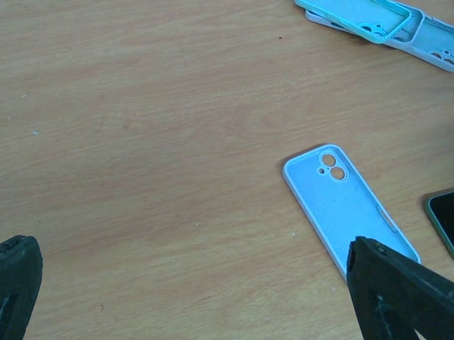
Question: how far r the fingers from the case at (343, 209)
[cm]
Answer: 30.3

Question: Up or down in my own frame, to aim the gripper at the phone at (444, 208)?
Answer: down

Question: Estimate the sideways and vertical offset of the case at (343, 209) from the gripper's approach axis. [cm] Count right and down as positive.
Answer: (15.7, 14.8)

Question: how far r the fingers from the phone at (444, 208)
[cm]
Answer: 37.0

